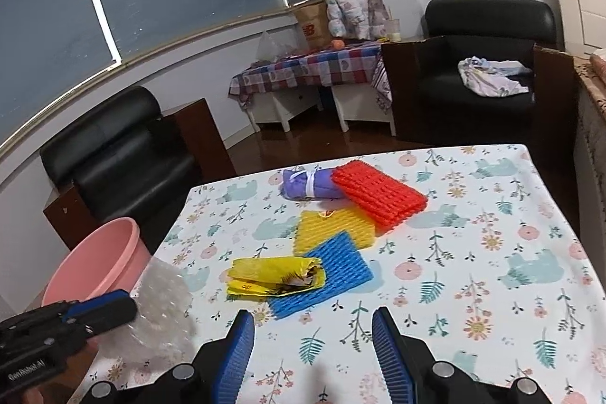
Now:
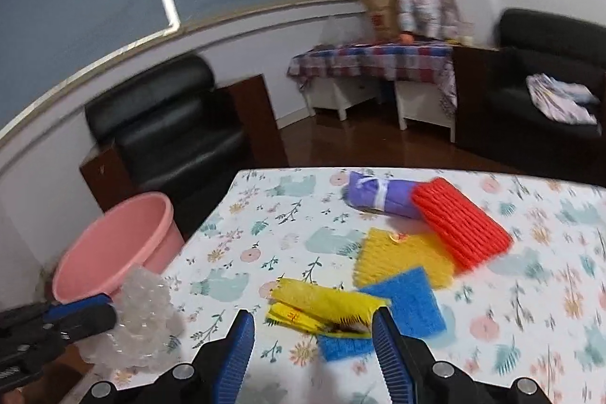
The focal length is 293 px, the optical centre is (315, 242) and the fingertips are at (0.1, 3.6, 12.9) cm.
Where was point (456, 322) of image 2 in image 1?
[382, 269]
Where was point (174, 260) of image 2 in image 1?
[144, 270]
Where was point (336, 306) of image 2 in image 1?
[277, 269]
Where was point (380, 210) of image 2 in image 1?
[311, 196]
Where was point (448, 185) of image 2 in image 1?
[363, 164]
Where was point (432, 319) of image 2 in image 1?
[360, 271]
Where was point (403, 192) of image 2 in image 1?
[327, 178]
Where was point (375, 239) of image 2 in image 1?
[307, 219]
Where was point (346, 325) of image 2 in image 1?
[287, 283]
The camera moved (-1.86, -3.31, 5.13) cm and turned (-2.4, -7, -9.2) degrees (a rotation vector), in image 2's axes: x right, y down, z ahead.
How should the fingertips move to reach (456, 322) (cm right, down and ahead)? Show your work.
Match in image 1: (382, 269)
Lens distortion: too large to triangulate
Estimated depth ≈ 19.1 cm
Right of the camera ≈ 10.3 cm
Down from the camera ≈ 5.8 cm
Offset = (right, down, depth) - fingertips = (10.3, 5.8, 19.1) - (0.1, 3.6, 12.9) = (10.2, 2.2, 6.2) cm
Is that point where the fingertips would close? no
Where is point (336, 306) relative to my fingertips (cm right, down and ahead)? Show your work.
Match in image 1: (277, 269)
Lens distortion: small
Without the rotation = (277, 269) rotated by (2.4, 7, 9.2) degrees = (310, 253)
Shift in y = 253 - 306 = -53 px
Pixels from centre = 253 - 242 = 11 px
Depth = (focal length · move down - pixels from centre · move ahead) / shift = (293 · (-3.31) - 11 · 5.13) / (-53) = (-969.83 - 56.43) / (-53) = -1026.26 / (-53) = 19.4 cm
Right of the camera ≈ 1.5 cm
Down from the camera ≈ 4.4 cm
Offset = (right, down, depth) - fingertips = (1.5, 4.4, 19.4) - (0.1, 3.6, 12.9) = (1.4, 0.8, 6.5) cm
Is that point where the fingertips would close? no
